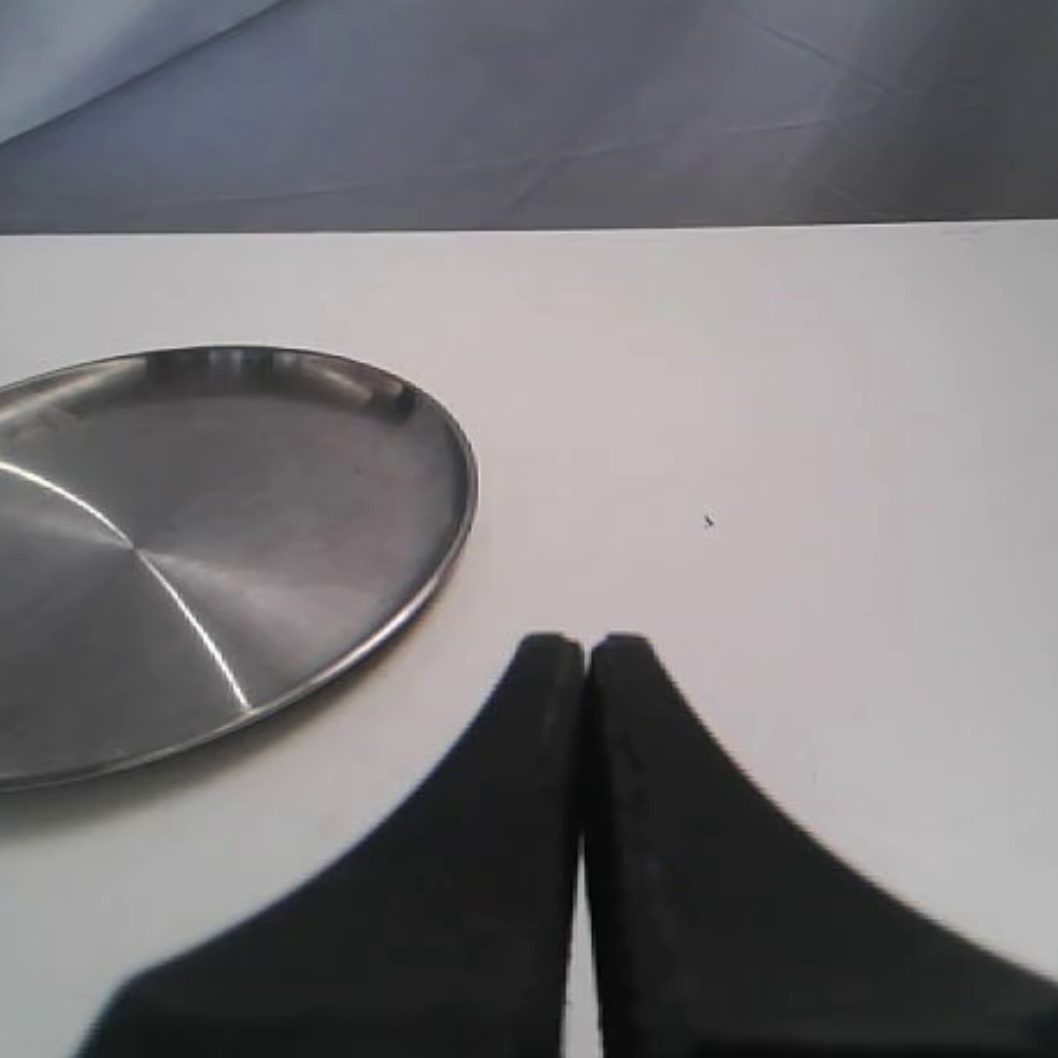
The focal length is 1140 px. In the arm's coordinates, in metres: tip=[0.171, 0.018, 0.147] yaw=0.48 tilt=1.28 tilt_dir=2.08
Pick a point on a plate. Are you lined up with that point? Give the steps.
Plate: at (132, 553)
Spot straight below the gripper: below the image
Gap right in the image ≈ -0.167 m
Gap up in the image ≈ 0.232 m
Image right, in the arm's axes = (cos(yaw), sin(yaw)) = (cos(0.48), sin(0.48)) = (0.887, 0.462)
Image up, in the arm's axes = (-sin(yaw), cos(yaw)) = (-0.462, 0.887)
Move = gap right · image right + gap up · image up = -0.167 · (0.887, 0.462) + 0.232 · (-0.462, 0.887) = (-0.255, 0.129) m
New position = tip + move = (0.171, 0.018) + (-0.255, 0.129) = (-0.084, 0.147) m
Length of the move = √((-0.255)² + 0.129²) = 0.286 m
Lined up (within 0.02 m)? 0.286 ≥ 0.02, so no
